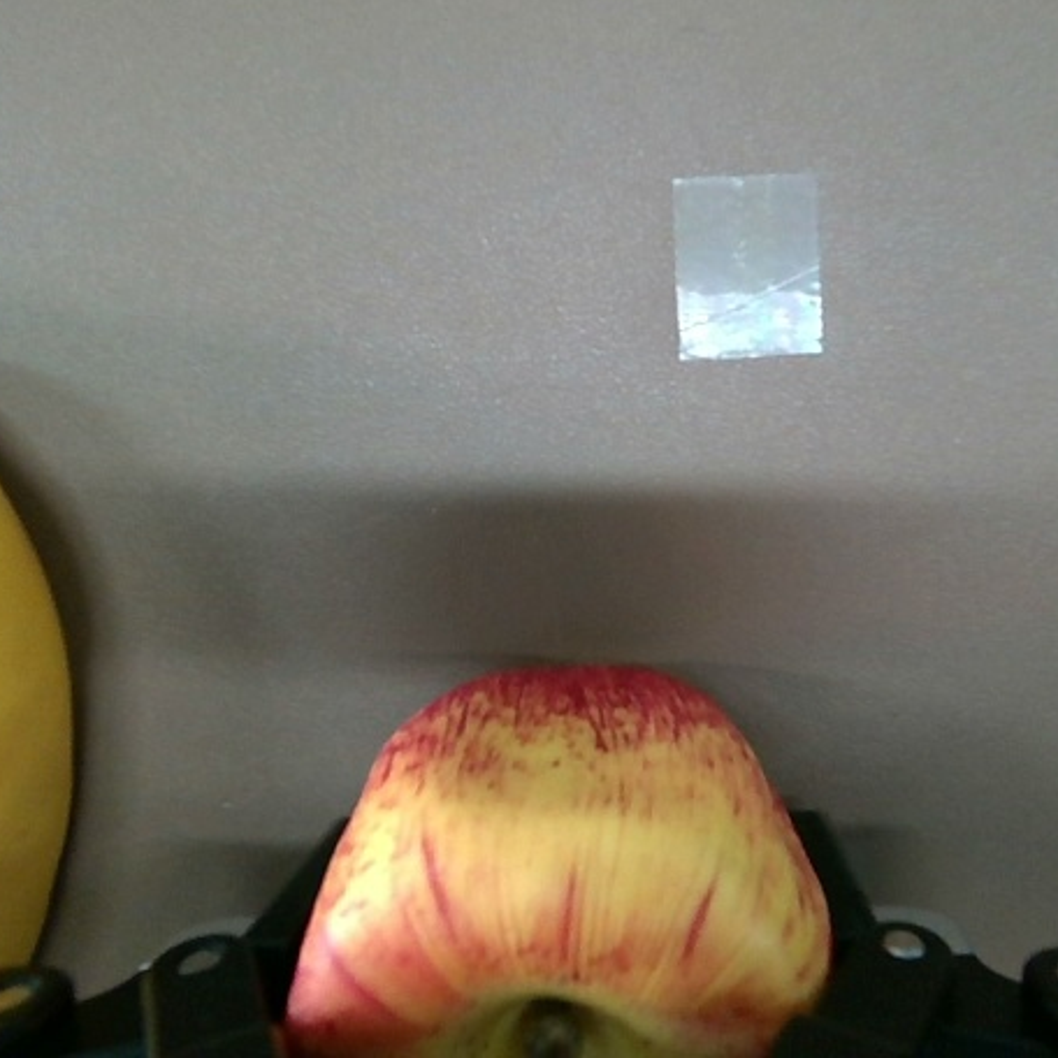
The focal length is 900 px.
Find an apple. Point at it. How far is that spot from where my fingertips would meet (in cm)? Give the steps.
Where the fingertips would meet: at (584, 851), depth ≈ 16.4 cm
Apple: at (569, 873), depth ≈ 10.0 cm
Ahead = object depth − fingertip depth = 10.0 − 16.4 = -6.4 cm
Right of the fingertips ≈ 0.2 cm
Down from the fingertips ≈ -2.2 cm
Total distance = √(ahead² + right² + down²) = √((-6.4)² + 0.2² + (-2.2)²) = 6.8 cm
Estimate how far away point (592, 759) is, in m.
0.112
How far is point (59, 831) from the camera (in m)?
0.147
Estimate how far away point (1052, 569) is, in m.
0.155
